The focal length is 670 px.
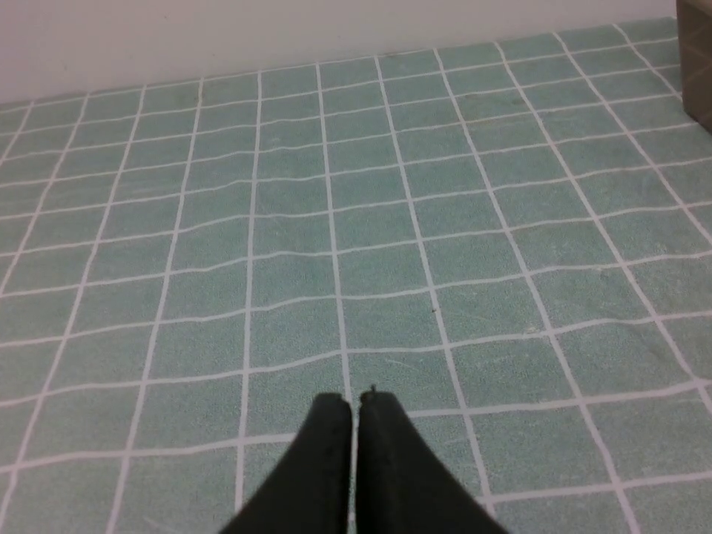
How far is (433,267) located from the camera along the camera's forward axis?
0.350 metres

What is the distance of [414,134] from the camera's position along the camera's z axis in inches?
17.70

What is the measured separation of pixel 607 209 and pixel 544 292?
0.078m

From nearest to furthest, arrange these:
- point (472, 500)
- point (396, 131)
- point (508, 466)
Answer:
point (472, 500)
point (508, 466)
point (396, 131)

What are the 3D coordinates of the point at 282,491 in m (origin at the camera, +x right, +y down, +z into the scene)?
(-0.009, 0.028, 0.083)

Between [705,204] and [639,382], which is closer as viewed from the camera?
[639,382]

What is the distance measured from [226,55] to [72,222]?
0.203 m

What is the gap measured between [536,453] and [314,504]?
0.204 meters

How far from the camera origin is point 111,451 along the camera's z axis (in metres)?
0.279

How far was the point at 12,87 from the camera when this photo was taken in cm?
53.8

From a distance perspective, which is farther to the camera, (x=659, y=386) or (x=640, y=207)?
(x=640, y=207)

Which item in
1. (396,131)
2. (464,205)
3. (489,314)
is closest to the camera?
(489,314)

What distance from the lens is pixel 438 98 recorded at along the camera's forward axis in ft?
1.592

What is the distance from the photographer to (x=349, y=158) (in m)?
0.435

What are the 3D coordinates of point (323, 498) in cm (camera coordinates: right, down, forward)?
(-0.4, 2.8, 8.1)

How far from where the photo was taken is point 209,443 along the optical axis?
27.8 cm

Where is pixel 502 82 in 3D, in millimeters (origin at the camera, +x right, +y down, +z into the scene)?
(106, -134, 493)

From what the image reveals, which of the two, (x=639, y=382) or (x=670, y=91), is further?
(x=670, y=91)

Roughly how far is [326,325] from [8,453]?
149mm

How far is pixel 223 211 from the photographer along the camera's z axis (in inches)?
15.83

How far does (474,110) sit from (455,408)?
0.834 ft

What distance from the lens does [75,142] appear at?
0.481 meters

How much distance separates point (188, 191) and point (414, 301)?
175mm
